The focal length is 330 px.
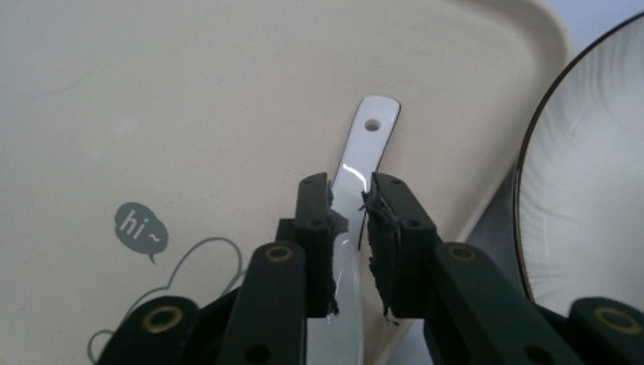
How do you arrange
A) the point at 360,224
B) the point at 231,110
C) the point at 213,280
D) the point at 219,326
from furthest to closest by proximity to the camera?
the point at 231,110
the point at 213,280
the point at 360,224
the point at 219,326

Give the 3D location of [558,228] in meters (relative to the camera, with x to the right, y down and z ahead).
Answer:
(0.083, 0.016, 0.114)

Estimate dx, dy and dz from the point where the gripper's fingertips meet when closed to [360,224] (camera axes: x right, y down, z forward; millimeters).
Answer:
(5, 8, 0)

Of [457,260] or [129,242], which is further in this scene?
[129,242]

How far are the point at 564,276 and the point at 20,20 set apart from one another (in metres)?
0.318

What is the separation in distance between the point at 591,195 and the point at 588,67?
0.045 m

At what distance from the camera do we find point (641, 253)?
0.366 ft

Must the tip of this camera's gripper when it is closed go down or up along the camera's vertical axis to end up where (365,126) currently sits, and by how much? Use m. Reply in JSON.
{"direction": "up", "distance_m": 0.031}

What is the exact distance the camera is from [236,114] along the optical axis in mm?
160

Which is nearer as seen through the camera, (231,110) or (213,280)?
(213,280)

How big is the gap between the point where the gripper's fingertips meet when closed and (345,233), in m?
0.011

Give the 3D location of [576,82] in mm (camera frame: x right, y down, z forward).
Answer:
(88, -34, 113)

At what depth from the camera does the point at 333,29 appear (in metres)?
0.167

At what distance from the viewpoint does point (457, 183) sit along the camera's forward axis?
0.435 feet

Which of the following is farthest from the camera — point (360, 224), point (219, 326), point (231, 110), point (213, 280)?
point (231, 110)

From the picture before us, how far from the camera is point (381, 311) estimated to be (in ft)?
0.343

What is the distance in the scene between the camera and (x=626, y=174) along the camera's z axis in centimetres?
11.9

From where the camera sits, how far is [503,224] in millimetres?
127

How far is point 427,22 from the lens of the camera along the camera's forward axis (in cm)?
16.0

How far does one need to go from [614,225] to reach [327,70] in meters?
0.130

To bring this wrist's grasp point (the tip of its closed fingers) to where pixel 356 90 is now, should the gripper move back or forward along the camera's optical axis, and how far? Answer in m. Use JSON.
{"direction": "forward", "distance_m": 0.042}

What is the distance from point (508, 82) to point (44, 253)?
0.224 m

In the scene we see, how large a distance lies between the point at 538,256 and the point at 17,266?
21.7 cm

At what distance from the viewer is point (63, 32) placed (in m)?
0.199

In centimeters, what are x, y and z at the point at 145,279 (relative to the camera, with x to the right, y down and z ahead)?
(-7.5, 4.1, 14.0)

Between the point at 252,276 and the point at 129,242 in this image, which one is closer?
the point at 252,276

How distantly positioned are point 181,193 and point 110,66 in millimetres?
95
